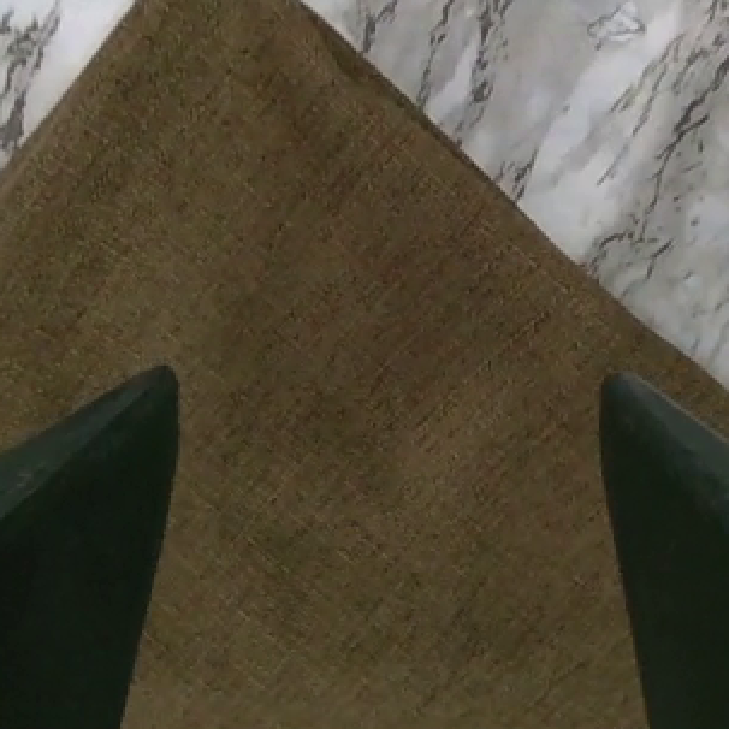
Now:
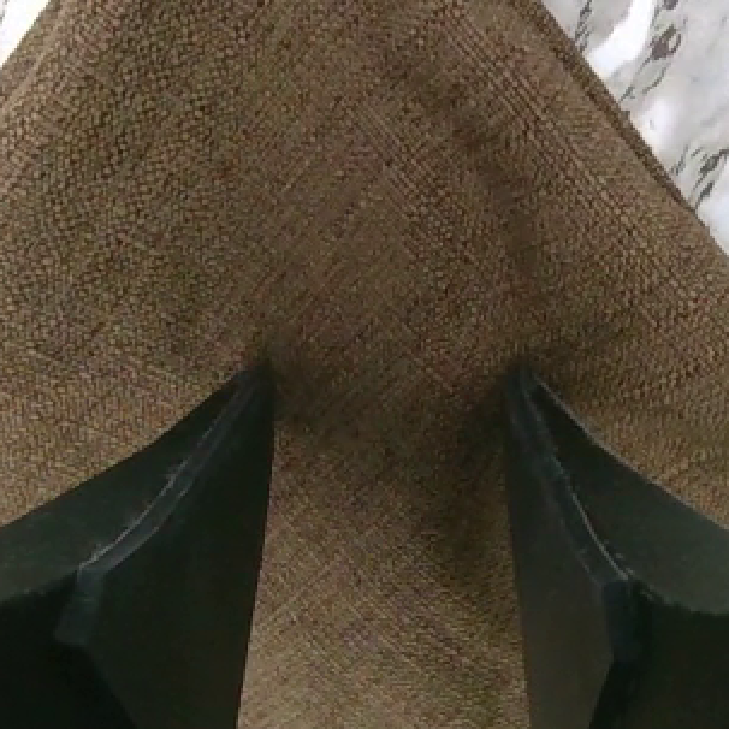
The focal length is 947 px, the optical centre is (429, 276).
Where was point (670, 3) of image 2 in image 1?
[482, 65]
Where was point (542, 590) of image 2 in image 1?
on the gripper
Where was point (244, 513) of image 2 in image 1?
on the gripper
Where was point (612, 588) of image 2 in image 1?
on the gripper
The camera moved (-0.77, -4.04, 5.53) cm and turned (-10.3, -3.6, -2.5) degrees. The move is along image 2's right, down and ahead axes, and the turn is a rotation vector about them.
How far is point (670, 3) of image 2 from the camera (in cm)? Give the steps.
Same point in image 1: (482, 65)
Lens distortion: small
Corrected for the turn = (482, 65) rotated by (10.3, 3.6, 2.5) degrees = (561, -121)
Parallax in y = -121 - 3 = -124 px
Pixels from centre = -121 - 276 = -397 px
Depth = (focal length * move down - pixels from centre * move ahead) / parallax = (947 * (-4.04) - (-397) * 5.53) / (-124) = (-3825.88 - (-2195.41)) / (-124) = -1630.47 / (-124) = 13.1 cm
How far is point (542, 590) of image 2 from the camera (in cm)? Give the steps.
Same point in image 1: it moves with the camera, so can't triangulate
Depth by eye: about 9.9 cm
